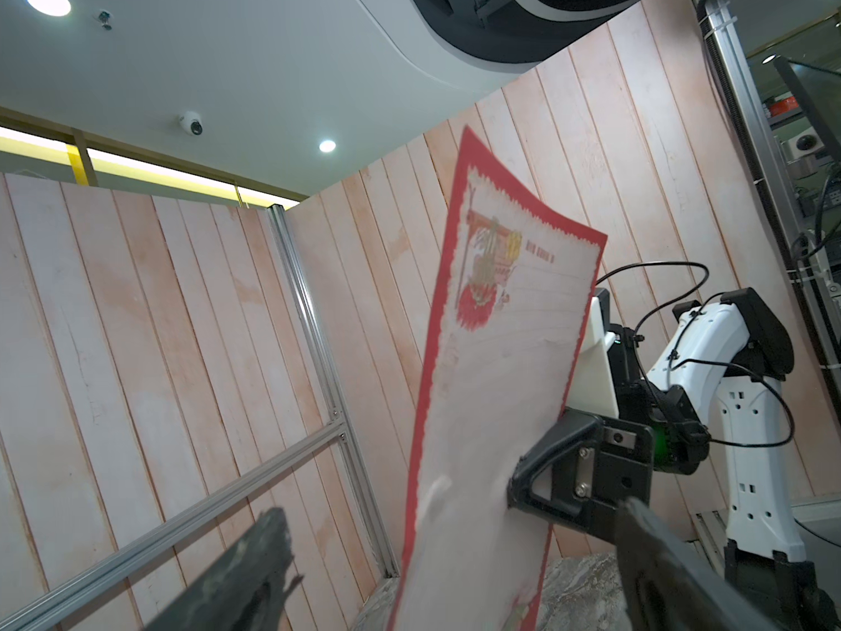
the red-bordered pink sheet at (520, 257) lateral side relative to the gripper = right
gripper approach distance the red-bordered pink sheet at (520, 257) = 0.07 m
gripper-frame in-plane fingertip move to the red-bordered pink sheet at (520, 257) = 0.02 m to the right, then 0.04 m up
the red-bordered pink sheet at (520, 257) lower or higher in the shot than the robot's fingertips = higher
